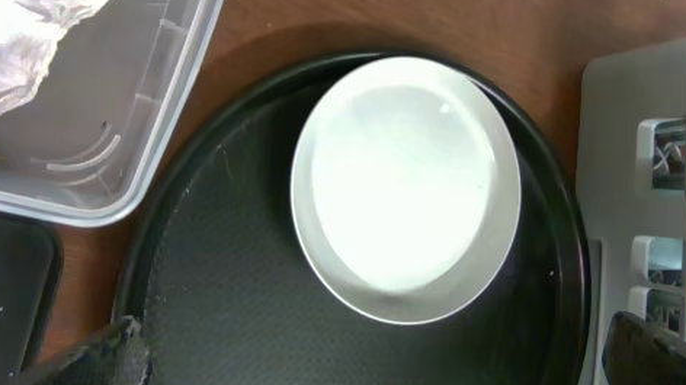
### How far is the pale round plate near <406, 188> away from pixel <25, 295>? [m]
0.236 m.

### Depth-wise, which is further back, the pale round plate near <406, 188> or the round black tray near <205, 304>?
The pale round plate.

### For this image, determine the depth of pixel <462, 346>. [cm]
36.6 cm.

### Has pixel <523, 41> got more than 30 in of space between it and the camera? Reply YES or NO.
NO.

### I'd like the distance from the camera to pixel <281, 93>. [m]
0.314 m.

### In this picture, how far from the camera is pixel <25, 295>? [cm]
25.7 cm.

